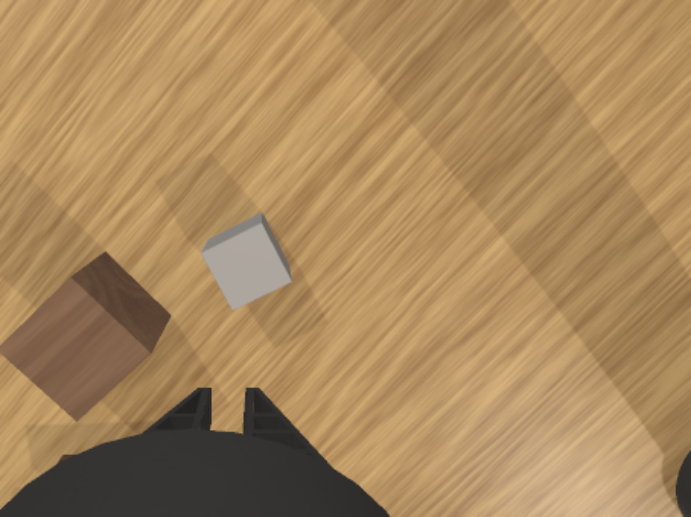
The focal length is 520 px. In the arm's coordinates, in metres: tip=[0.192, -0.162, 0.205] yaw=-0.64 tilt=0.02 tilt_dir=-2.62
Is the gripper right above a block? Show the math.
Block: at (247, 262)
Where the gripper would land: (245, 288)
Offset right in the image ≈ 0.001 m
Offset up in the image ≈ 0.014 m
Image right, in the arm's axes = (cos(yaw), sin(yaw)) = (cos(-0.64), sin(-0.64)) = (0.802, -0.597)
Image up, in the arm's axes = (-sin(yaw), cos(yaw)) = (0.597, 0.802)
Move = offset right × image right + offset up × image up = 0.001 × (0.802, -0.597) + 0.014 × (0.597, 0.802) = (0.009, 0.011) m
Goal = tip + move = (0.192, -0.162) + (0.009, 0.011) = (0.201, -0.151) m
Length of the move = √(0.009² + 0.011²) = 0.014 m
Lined up (within 0.02 m)? 0.014 < 0.02, so yes
